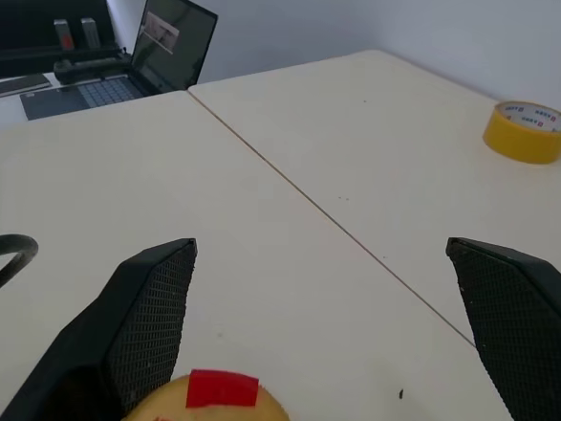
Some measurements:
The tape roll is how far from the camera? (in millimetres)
409mm
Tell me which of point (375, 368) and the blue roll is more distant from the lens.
not in frame
